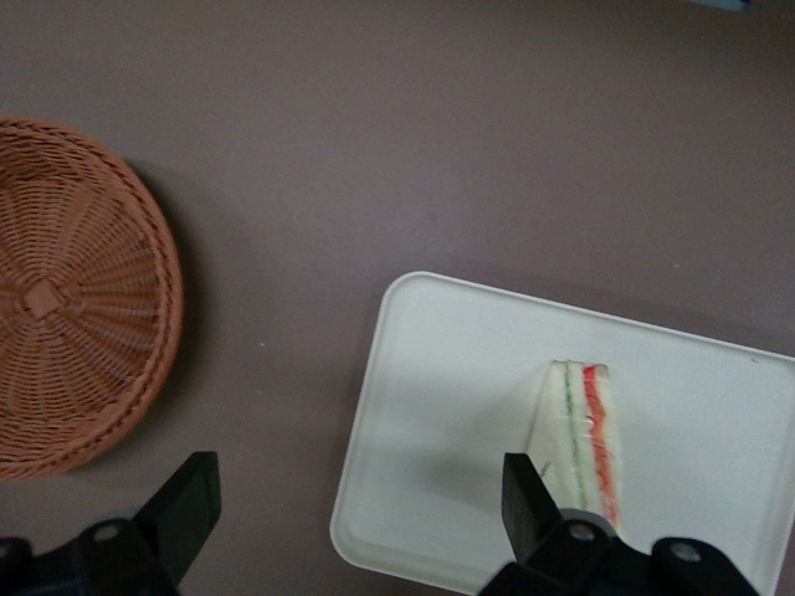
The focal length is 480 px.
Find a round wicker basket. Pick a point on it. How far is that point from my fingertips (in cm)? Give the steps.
Where the fingertips would meet: pixel (365, 458), depth ~ 16.3 cm
Round wicker basket: pixel (90, 266), depth ~ 42.2 cm
Forward = object depth - fingertip depth = 42.2 - 16.3 = 25.9 cm
Right of the fingertips ~ -26.2 cm
Down from the fingertips ~ -8.6 cm
Distance = sqrt(forward**2 + right**2 + down**2) = sqrt(25.9**2 + (-26.2)**2 + (-8.6)**2) = 37.8 cm
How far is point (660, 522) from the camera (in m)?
0.412
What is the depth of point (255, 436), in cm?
43.0
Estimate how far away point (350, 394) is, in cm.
42.5
